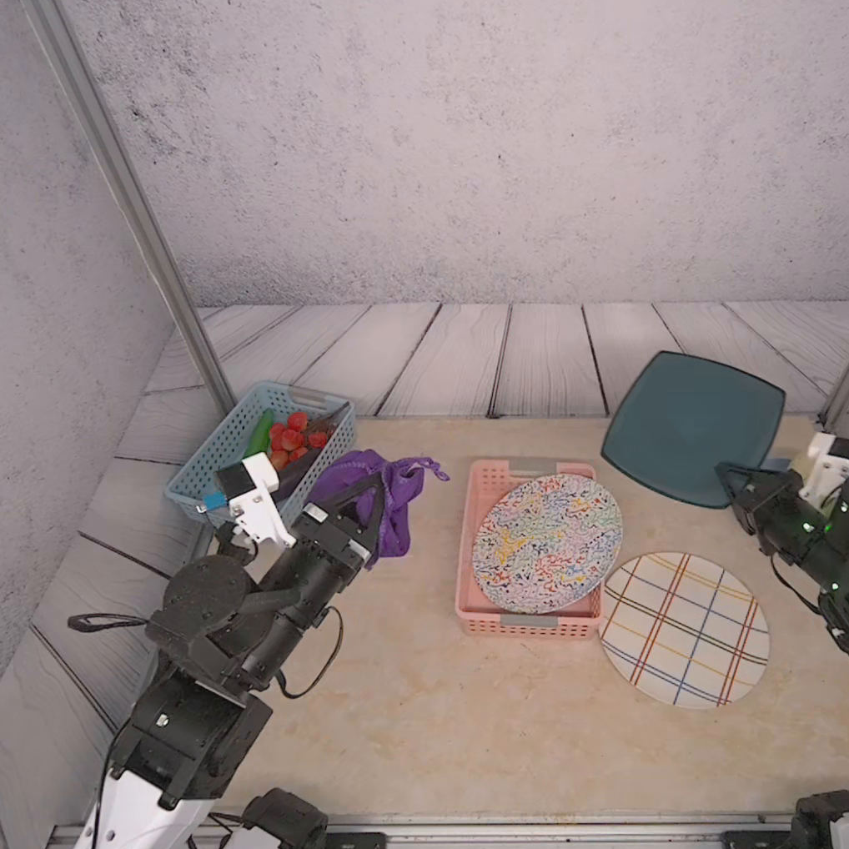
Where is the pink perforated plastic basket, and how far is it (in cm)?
(479, 609), 96.9 cm
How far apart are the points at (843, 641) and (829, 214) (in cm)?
70.2
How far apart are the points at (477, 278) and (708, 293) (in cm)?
39.1
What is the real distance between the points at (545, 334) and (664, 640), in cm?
55.2
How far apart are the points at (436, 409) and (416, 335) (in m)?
0.187
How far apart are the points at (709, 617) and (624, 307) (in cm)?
53.0
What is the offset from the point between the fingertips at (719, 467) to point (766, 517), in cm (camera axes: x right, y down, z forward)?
1.9, 5.2, -8.8
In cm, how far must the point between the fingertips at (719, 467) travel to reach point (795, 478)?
11.2
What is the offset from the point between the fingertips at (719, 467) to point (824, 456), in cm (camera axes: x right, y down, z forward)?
9.0, -1.2, -6.8
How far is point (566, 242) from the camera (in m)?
0.997
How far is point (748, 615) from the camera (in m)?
0.955
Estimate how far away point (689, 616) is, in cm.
95.8
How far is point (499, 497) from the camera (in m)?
1.090
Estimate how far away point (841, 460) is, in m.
0.670
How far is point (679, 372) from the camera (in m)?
0.821
